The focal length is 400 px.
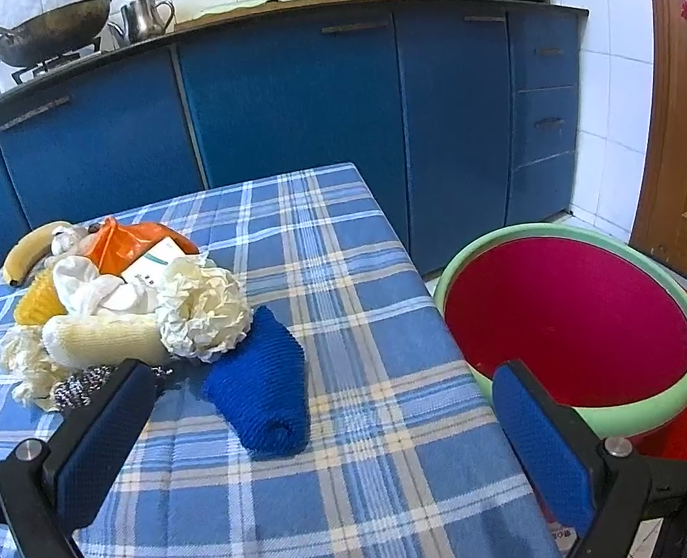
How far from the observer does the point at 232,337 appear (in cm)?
21.8

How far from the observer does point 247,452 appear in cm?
20.3

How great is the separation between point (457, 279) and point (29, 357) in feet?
1.158

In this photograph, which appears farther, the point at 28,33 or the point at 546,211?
the point at 546,211

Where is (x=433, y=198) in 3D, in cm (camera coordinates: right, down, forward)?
(24.0, -20.9, 102.5)

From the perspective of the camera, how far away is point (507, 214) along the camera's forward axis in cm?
119.6

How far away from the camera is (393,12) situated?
71.7cm

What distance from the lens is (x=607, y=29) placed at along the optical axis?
2.902 ft

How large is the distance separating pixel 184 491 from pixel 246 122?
0.682 metres

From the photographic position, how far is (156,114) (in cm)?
62.9

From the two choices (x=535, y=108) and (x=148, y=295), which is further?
(x=535, y=108)

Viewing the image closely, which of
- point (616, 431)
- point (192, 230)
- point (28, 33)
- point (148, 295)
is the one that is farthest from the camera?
point (28, 33)

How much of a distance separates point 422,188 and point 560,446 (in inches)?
38.14

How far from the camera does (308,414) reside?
22.2cm

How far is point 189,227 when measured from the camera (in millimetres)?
439

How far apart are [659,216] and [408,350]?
1.251 meters

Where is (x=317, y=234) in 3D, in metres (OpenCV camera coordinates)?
(-0.026, -0.043, 0.389)
